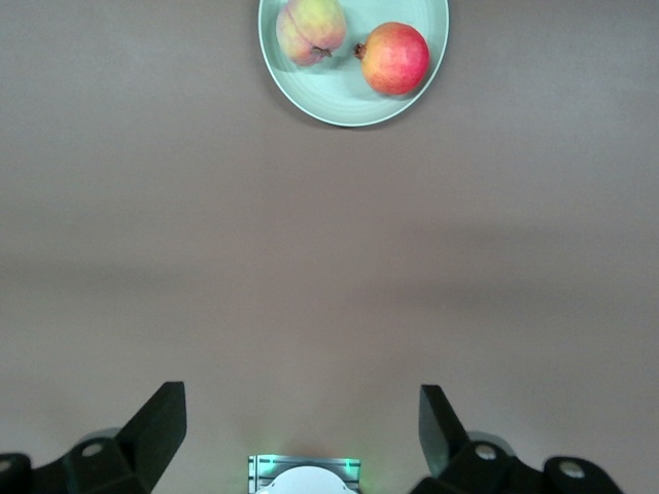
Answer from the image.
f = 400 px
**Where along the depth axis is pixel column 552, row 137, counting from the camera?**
51.6 cm

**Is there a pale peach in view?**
Yes

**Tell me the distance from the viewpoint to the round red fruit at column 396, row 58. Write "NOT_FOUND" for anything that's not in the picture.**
43.1 cm

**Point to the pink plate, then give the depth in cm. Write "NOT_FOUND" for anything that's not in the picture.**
NOT_FOUND

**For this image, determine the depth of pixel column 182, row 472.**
66.8 cm

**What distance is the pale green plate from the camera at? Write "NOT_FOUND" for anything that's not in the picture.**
50.9 cm

